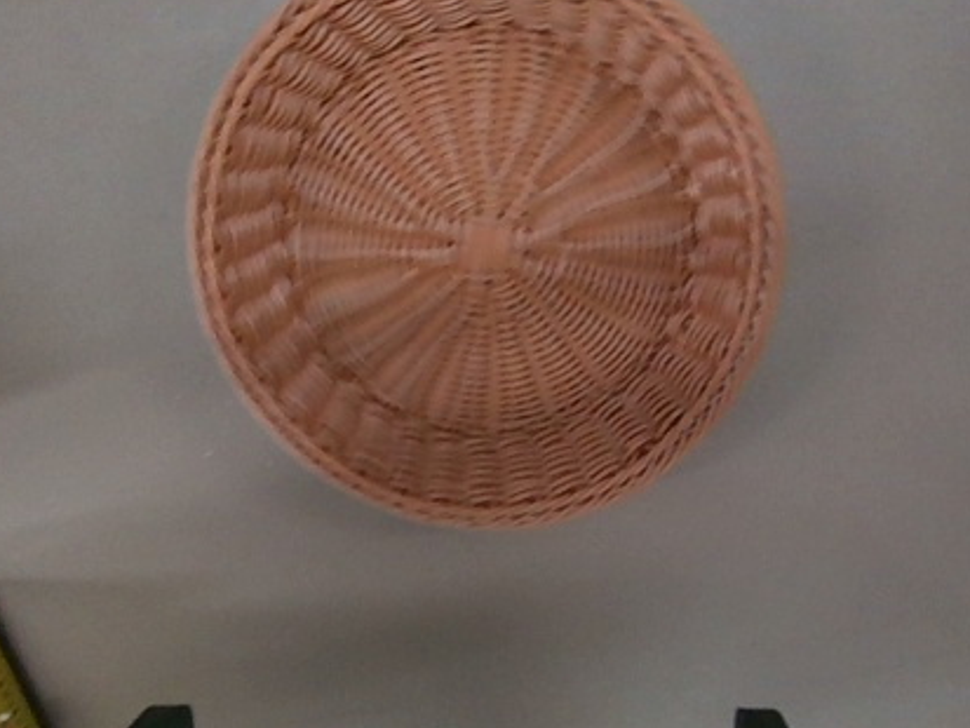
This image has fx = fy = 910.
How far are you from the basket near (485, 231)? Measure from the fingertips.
It's 35.9 centimetres.
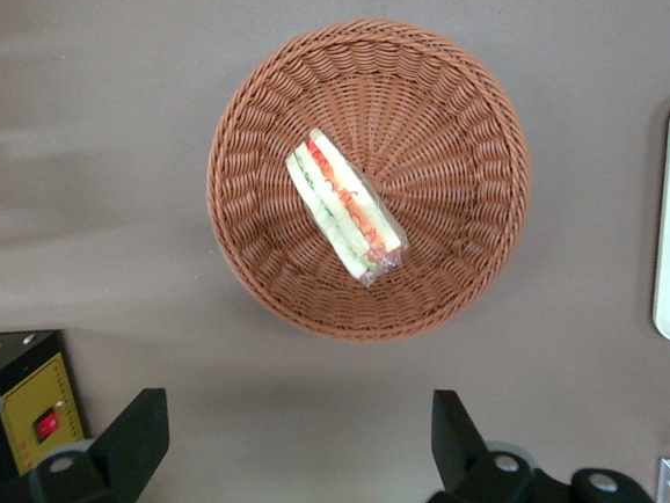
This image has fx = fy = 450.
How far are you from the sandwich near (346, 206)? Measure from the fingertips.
It's 22.3 centimetres.
